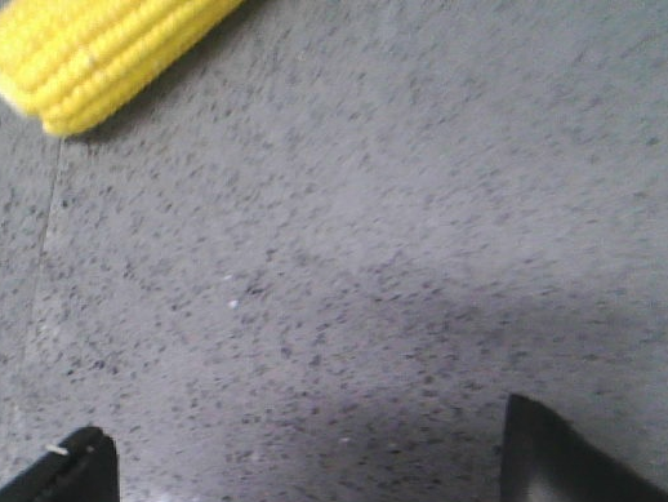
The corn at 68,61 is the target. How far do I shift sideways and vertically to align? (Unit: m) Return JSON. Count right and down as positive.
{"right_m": -0.085, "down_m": -0.069}

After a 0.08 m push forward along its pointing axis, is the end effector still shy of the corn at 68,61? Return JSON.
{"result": true}

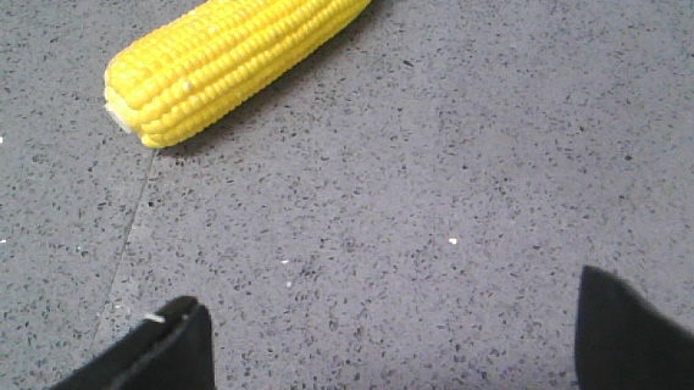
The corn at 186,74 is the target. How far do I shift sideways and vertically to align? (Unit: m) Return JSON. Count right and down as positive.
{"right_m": -0.095, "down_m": -0.016}

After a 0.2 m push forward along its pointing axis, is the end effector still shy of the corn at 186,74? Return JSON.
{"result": false}

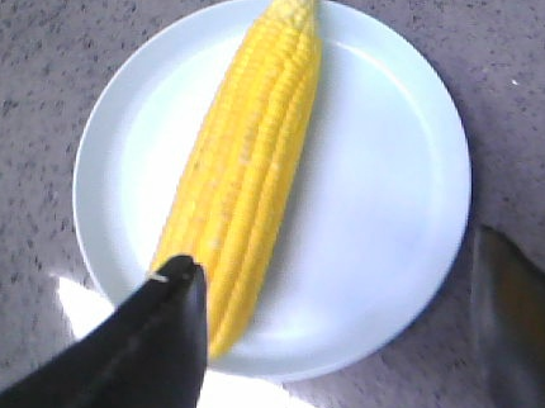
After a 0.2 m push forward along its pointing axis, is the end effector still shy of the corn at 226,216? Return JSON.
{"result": false}

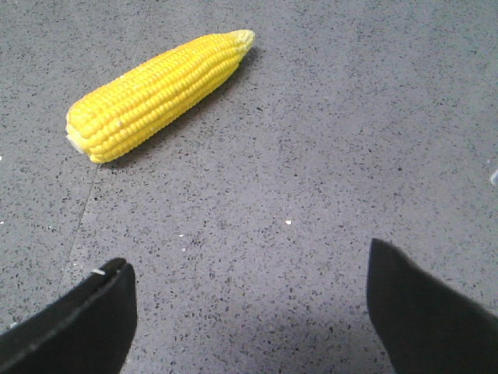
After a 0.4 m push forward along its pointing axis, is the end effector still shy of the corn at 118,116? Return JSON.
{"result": false}

